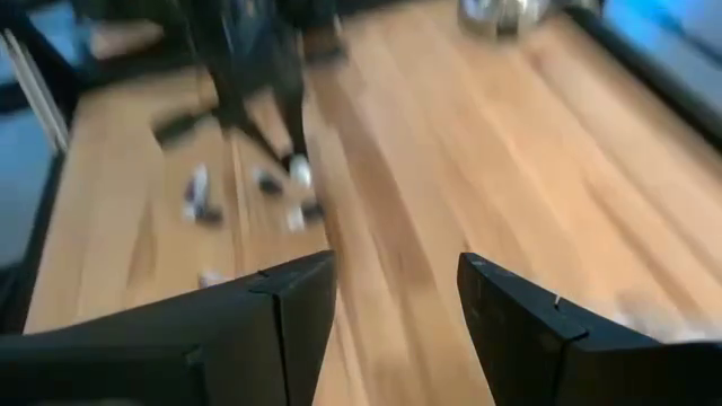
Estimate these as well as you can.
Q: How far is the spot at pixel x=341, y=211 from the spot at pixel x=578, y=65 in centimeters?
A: That's roughly 35.2 cm.
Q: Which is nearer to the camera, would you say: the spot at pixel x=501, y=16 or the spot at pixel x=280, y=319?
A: Looks like the spot at pixel x=280, y=319.
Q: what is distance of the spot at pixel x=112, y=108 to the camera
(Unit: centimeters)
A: 52.9 cm, roughly.
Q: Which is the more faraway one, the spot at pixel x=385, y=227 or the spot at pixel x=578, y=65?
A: Probably the spot at pixel x=578, y=65.
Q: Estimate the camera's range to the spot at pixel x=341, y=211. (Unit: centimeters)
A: The spot at pixel x=341, y=211 sits about 38.6 cm away.
